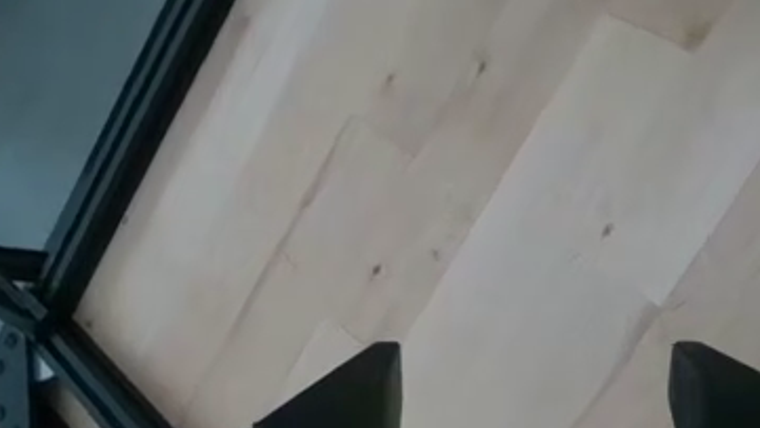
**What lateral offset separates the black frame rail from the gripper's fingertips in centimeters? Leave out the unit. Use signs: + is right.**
-29.9

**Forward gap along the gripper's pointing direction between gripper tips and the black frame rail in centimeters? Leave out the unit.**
30.0

